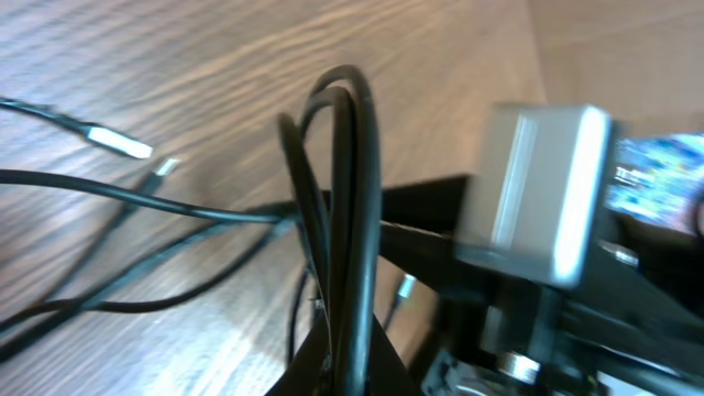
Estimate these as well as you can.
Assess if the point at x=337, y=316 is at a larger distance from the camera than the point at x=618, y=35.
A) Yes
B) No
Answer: B
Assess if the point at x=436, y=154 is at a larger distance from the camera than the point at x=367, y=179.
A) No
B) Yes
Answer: B
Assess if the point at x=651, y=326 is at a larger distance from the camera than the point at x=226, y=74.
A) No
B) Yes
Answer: A
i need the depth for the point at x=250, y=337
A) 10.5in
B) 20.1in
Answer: A
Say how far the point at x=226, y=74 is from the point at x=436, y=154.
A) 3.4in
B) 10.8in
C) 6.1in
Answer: B
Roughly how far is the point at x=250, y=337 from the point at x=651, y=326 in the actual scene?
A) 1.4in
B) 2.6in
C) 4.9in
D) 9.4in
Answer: D
